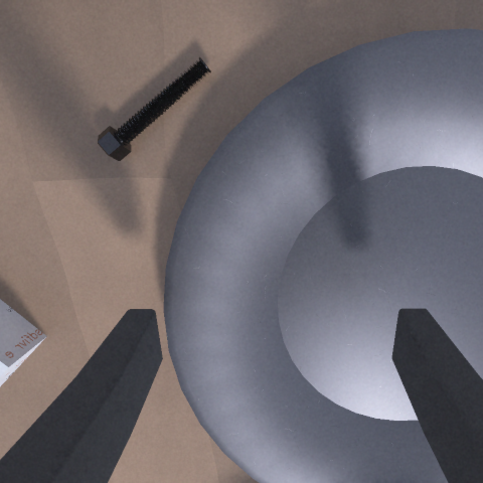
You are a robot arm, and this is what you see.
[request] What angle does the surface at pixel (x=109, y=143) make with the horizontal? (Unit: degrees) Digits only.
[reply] 0
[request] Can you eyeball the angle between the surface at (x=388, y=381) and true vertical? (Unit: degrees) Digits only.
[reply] 90
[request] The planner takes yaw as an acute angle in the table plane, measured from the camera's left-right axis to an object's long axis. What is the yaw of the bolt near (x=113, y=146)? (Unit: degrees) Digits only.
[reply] 39
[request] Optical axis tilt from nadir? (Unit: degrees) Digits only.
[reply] 15
